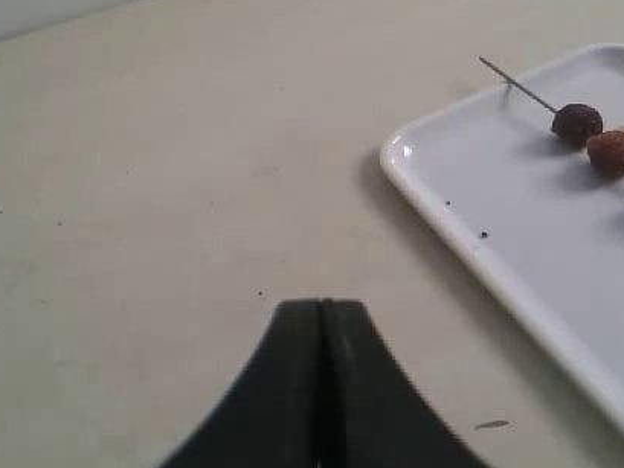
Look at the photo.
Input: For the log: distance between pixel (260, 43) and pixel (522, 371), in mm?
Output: 340 mm
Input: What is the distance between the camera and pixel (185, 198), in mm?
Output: 460 mm
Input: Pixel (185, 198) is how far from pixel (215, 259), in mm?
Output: 59 mm
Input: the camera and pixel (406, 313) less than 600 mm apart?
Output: yes
